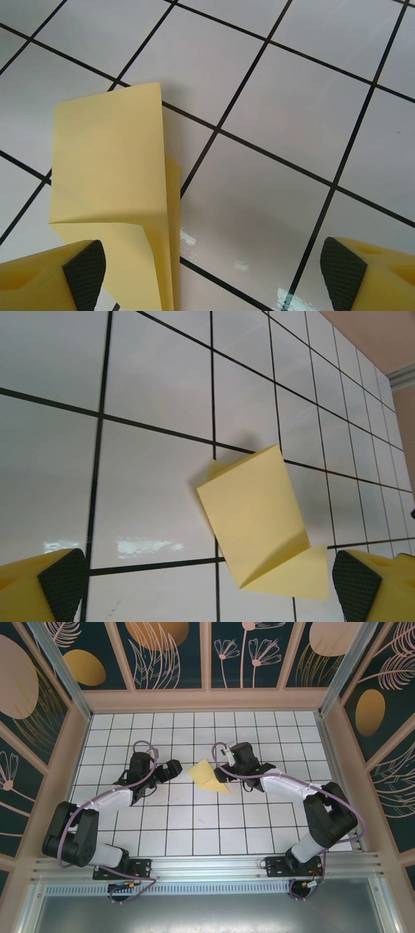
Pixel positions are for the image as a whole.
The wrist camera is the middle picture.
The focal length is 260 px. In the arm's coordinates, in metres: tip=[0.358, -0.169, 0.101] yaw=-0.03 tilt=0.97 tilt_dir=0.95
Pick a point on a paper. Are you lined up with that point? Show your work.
Paper: at (256, 512)
Going straight down, the gripper lands at: (117, 554)
Gap right in the image ≈ 0.117 m
Gap up in the image ≈ 0.035 m
Image right, in the arm's axes = (cos(yaw), sin(yaw)) = (cos(-0.03), sin(-0.03)) = (1.000, -0.030)
Image up, in the arm's axes = (-sin(yaw), cos(yaw)) = (0.030, 1.000)
Move = gap right · image right + gap up · image up = 0.117 · (1.000, -0.030) + 0.035 · (0.030, 1.000) = (0.118, 0.031) m
Goal = tip + move = (0.358, -0.169) + (0.118, 0.031) = (0.476, -0.138) m
Length of the move = √(0.118² + 0.031²) = 0.122 m
Lined up (within 0.02 m)? 0.122 ≥ 0.02, so no
